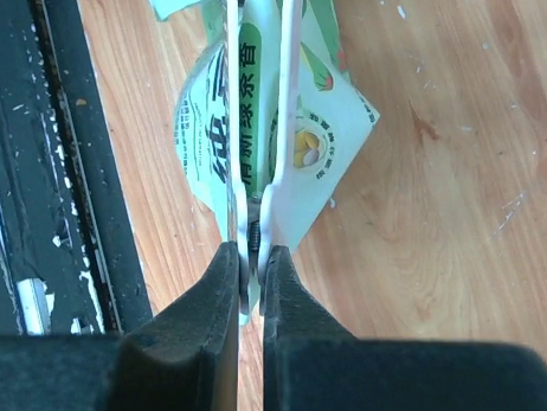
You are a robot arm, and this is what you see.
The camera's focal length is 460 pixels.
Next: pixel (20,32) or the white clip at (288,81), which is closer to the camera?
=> the white clip at (288,81)
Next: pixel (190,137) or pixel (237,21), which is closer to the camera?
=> pixel (237,21)
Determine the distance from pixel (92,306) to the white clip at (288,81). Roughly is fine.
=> 25 centimetres
